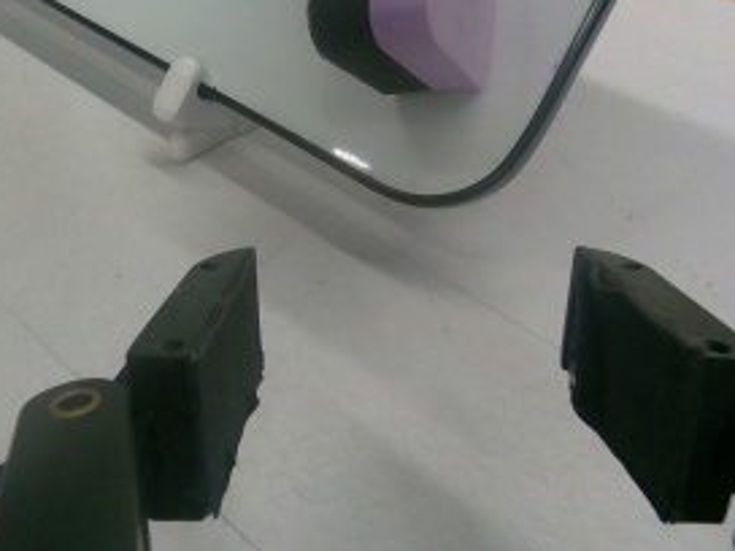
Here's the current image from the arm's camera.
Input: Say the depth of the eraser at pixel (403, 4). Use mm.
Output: 117 millimetres
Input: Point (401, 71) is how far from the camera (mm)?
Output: 135 millimetres
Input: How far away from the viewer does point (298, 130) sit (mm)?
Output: 179 millimetres
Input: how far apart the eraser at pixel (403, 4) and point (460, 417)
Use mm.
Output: 100 millimetres
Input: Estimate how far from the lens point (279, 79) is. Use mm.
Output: 181 millimetres
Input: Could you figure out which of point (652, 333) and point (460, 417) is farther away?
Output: point (460, 417)
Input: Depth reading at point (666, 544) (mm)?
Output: 136 millimetres
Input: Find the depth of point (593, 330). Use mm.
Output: 92 millimetres
